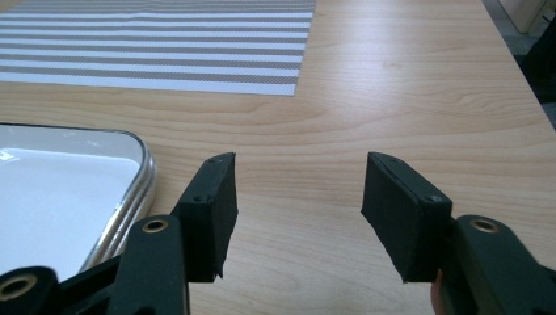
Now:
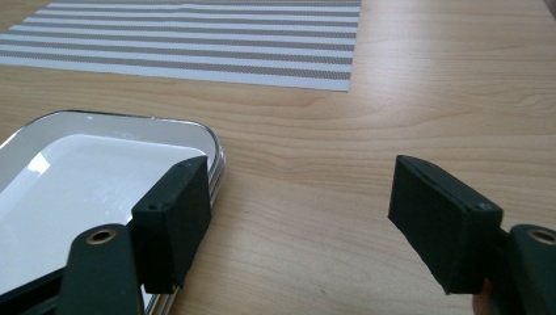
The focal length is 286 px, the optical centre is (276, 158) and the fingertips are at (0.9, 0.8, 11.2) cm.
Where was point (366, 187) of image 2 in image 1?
[303, 191]
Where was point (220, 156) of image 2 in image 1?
[149, 166]
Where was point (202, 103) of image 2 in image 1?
[147, 111]
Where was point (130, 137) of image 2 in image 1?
[58, 149]
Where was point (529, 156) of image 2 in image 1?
[463, 154]
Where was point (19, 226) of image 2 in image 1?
out of view
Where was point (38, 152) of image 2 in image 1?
out of view
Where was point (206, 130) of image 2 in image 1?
[136, 139]
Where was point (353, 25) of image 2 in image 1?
[304, 30]
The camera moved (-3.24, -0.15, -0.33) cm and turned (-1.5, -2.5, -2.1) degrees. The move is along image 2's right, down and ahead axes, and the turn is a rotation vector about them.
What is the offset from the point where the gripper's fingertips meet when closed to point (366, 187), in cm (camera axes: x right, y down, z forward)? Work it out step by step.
In image 1: (303, 191)
Lens distortion: small
Without the rotation = (303, 191) rotated by (1.5, 2.5, 2.1) degrees = (314, 185)
Disparity in x = 314 - 366 = -52 px
Pixels from centre = 314 - 276 = 38 px
Depth = (focal length · move right - pixels from centre · move ahead) / disparity = (286 · (-3.24) - 38 · (-0.33)) / (-52) = (-926.64 - (-12.54)) / (-52) = -914.1 / (-52) = 17.6 cm
Right of the camera = (x - centre x) · depth / focal length = (366 - 276) · 17.6 / 286 = 5.5 cm
Down from the camera = (y - centre y) · depth / focal length = (187 - 158) · 17.6 / 286 = 1.8 cm
Offset = (right, down, depth) - fingertips = (5.5, 1.8, 17.6) - (0.9, 0.8, 11.2) = (4.6, 1.0, 6.4) cm
Between the fingers? no
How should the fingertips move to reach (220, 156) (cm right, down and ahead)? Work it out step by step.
In image 1: (149, 166)
Lens distortion: small
Without the rotation = (149, 166) rotated by (1.5, 2.5, 2.1) degrees = (164, 154)
Disparity in x = 164 - 220 = -56 px
Pixels from centre = 164 - 276 = -112 px
Depth = (focal length · move right - pixels from centre · move ahead) / disparity = (286 · (-3.24) - (-112) · (-0.33)) / (-56) = (-926.64 - 36.96) / (-56) = -963.6 / (-56) = 17.2 cm
Right of the camera = (x - centre x) · depth / focal length = (220 - 276) · 17.2 / 286 = -3.4 cm
Down from the camera = (y - centre y) · depth / focal length = (156 - 158) · 17.2 / 286 = -0.1 cm
Offset = (right, down, depth) - fingertips = (-3.4, -0.1, 17.2) - (0.9, 0.8, 11.2) = (-4.3, -0.9, 6.0) cm
Between the fingers? no
